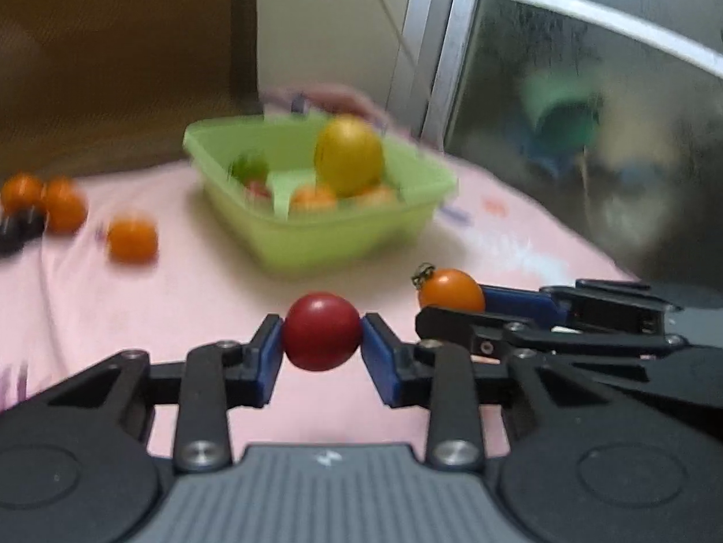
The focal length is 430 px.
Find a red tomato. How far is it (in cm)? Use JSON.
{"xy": [323, 331], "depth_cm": 13.5}
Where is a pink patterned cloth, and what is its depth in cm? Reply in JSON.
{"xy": [87, 318], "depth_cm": 20.3}
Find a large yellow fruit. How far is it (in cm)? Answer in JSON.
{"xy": [350, 157], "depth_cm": 33.7}
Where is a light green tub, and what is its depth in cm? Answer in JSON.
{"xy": [335, 226], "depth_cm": 24.8}
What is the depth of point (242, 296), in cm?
24.5
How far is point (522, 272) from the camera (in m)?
0.31
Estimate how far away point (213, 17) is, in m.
0.41
